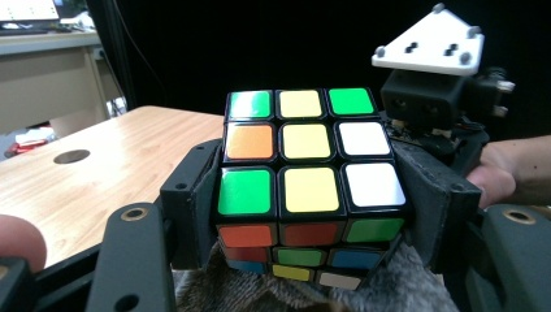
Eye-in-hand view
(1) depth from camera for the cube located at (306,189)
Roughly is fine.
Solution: 9 cm
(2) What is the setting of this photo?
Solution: It is an indoor space with a light wooden table and a dark backdrop.
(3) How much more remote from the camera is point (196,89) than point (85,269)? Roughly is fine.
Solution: 134 cm
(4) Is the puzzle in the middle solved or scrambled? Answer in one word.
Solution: Scrambled
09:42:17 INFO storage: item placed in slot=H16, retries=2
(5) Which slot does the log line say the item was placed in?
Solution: Slot H16
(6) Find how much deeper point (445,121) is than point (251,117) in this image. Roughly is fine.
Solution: 6 cm
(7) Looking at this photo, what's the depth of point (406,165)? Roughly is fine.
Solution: 8 cm
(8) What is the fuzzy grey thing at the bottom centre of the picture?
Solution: A piece of grey cloth
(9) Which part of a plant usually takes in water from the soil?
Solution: The roots
